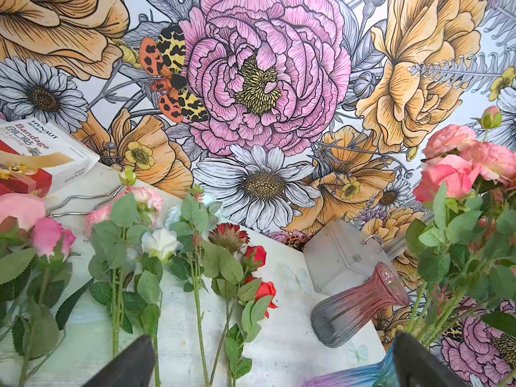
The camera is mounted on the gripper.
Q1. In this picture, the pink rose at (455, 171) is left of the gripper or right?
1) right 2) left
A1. 1

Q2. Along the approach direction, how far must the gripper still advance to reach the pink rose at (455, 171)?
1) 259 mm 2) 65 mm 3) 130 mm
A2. 1

